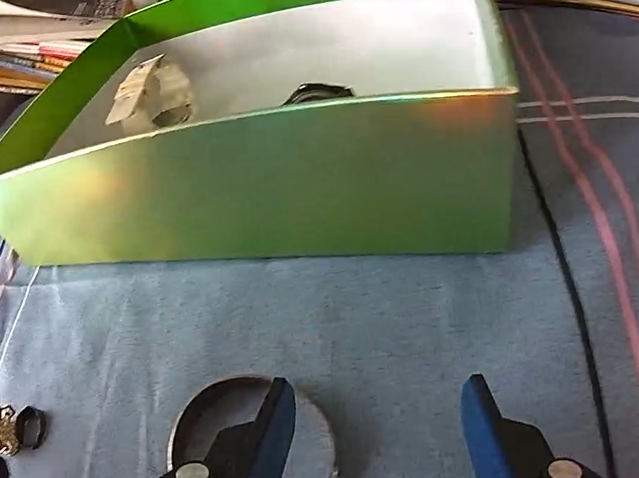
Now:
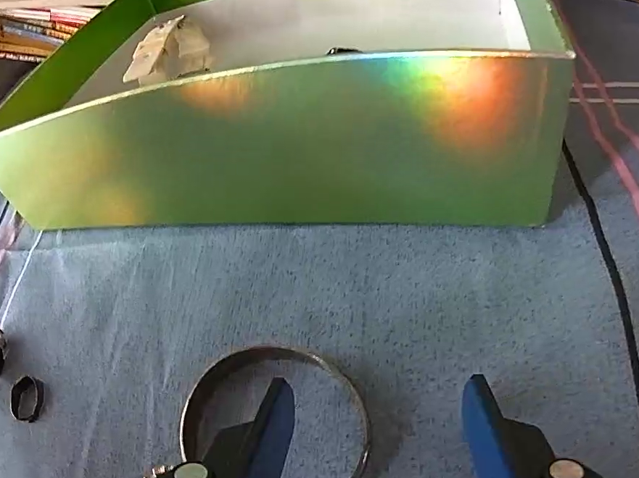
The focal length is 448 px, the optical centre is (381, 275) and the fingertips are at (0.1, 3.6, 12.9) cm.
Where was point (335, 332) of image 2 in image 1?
[307, 361]
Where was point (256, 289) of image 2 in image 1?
[235, 321]
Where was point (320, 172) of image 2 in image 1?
[290, 210]
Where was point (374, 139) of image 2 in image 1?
[342, 176]
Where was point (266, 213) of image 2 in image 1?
[244, 248]
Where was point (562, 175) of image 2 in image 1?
[524, 200]
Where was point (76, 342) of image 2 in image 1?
[74, 374]
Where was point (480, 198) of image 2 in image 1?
[442, 228]
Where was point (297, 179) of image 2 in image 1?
[270, 217]
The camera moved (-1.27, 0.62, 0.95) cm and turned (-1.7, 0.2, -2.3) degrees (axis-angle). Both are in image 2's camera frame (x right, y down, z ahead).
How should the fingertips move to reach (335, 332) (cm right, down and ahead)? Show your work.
In image 1: (307, 361)
Lens distortion: small
Corrected for the turn = (307, 361) rotated by (1.7, -0.2, 2.3) degrees = (303, 344)
Parallax in x = 303 - 335 = -32 px
Pixels from centre = 303 - 381 = -78 px
Depth = (focal length * move right - pixels from centre * move ahead) / parallax = (448 * (-1.27) - (-78) * 0.95) / (-32) = (-568.96 - (-74.1)) / (-32) = -494.86 / (-32) = 15.5 cm
Right of the camera = (x - centre x) * depth / focal length = (335 - 381) * 15.5 / 448 = -1.6 cm
Down from the camera = (y - centre y) * depth / focal length = (332 - 275) * 15.5 / 448 = 2.0 cm
From the fingertips = (right, down, depth) - fingertips = (-1.6, 2.0, 15.5) - (0.1, 3.6, 12.9) = (-1.7, -1.6, 2.6) cm
Would the fingertips close on that exact spot? no
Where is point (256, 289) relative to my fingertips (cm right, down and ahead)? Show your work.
In image 1: (235, 321)
Lens distortion: too large to triangulate
Depth ~ 16.4 cm
Right of the camera = (x - centre x) * depth / focal length = (256 - 381) * 16.4 / 448 = -4.6 cm
Down from the camera = (y - centre y) * depth / focal length = (289 - 275) * 16.4 / 448 = 0.5 cm
From the fingertips = (right, down, depth) - fingertips = (-4.6, 0.5, 16.4) - (0.1, 3.6, 12.9) = (-4.7, -3.1, 3.5) cm
Would the fingertips close on that exact spot? no
